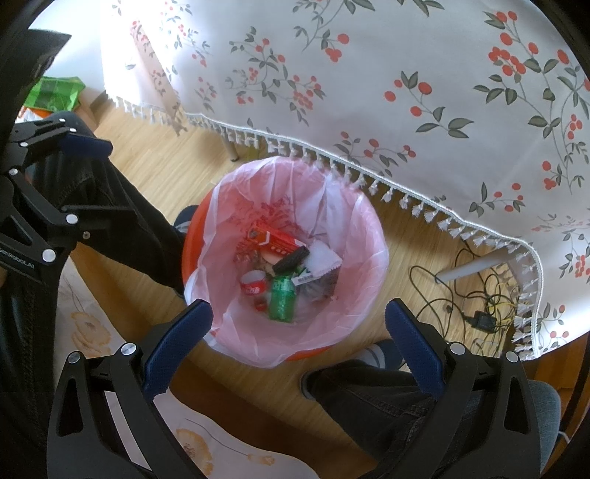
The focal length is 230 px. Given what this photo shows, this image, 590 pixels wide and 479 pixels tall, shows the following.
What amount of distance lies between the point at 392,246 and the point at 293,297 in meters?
0.310

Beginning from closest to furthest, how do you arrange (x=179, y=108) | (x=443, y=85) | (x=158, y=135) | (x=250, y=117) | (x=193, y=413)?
(x=443, y=85)
(x=193, y=413)
(x=250, y=117)
(x=179, y=108)
(x=158, y=135)

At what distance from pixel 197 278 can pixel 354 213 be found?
255 millimetres

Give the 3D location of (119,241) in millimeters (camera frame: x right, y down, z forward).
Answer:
(-273, 1, 280)

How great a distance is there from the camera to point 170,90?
40.5 cm

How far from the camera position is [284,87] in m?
0.218

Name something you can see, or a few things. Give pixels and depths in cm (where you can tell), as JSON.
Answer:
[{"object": "orange bin", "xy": [192, 236], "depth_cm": 32.6}, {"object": "pink bag", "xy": [354, 236], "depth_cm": 36.6}, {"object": "green bag", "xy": [55, 92]}, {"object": "red cola can", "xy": [253, 285], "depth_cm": 49.1}, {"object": "green bottle", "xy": [281, 297], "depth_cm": 51.4}, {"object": "red carton", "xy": [273, 240], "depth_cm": 48.7}]

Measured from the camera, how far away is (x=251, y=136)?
348 millimetres

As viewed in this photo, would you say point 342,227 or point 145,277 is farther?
point 145,277

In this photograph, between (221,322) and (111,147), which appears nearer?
(111,147)

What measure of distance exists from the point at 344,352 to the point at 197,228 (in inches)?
17.69

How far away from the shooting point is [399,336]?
0.088 meters

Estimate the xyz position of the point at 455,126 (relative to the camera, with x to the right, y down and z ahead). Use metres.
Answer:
(0.136, -0.096, 0.137)

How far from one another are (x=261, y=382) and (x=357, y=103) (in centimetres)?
60.4

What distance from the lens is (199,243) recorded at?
33.5cm

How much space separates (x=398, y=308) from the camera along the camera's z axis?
0.305ft

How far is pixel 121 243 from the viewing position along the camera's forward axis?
28.5cm

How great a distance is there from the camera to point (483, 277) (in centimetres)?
54.1
